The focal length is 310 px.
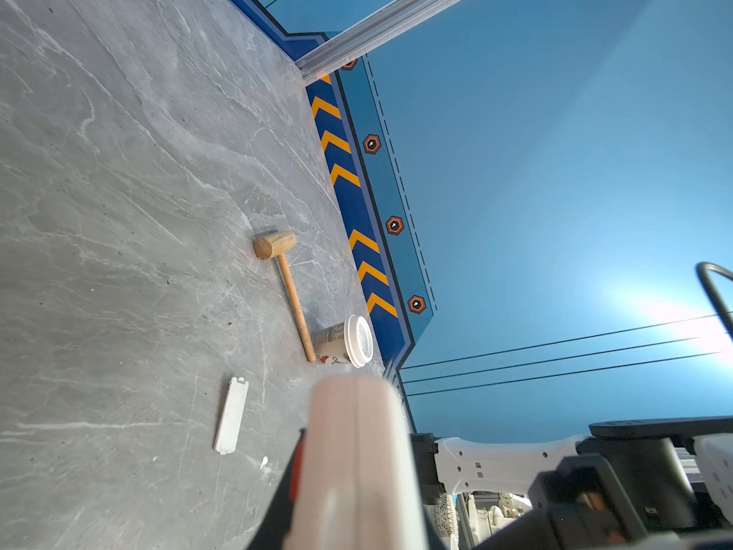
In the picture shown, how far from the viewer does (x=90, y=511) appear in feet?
0.581

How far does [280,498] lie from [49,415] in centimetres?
19.4

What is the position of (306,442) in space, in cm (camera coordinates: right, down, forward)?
(-1.6, 4.1, 8.0)

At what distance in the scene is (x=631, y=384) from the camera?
72.1 cm

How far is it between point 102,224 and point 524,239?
74.8 centimetres

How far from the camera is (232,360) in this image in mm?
311

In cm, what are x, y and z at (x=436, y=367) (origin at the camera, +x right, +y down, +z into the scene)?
(17.8, 22.4, 82.3)

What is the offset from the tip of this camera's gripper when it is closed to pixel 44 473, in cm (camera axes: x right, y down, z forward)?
(-17.3, 5.5, 6.7)

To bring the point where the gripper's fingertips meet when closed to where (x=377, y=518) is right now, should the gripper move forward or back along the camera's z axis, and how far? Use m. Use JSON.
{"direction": "back", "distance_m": 0.029}

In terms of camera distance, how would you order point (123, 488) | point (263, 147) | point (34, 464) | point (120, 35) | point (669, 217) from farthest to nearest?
point (669, 217)
point (263, 147)
point (120, 35)
point (123, 488)
point (34, 464)

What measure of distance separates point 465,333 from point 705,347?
17.91 inches

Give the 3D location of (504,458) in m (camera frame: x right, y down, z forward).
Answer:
(0.170, 0.212, 0.399)

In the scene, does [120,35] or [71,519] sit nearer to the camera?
[71,519]

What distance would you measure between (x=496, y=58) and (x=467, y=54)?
61 mm

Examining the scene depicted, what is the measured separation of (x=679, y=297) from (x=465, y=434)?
53.7 centimetres

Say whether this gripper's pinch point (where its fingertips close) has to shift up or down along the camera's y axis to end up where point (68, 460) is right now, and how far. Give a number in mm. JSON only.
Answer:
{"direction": "down", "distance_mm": 54}

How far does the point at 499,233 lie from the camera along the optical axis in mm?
732

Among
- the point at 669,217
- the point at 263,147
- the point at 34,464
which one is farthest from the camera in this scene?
the point at 669,217

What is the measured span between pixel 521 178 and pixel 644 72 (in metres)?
0.260

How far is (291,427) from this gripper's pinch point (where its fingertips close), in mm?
323

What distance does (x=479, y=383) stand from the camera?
80.2cm

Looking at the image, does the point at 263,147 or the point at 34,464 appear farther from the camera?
the point at 263,147

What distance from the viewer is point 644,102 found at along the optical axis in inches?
24.74

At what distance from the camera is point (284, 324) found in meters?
0.411

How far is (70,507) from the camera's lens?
0.554 ft

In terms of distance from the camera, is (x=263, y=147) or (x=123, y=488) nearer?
(x=123, y=488)

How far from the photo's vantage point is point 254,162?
0.431 meters
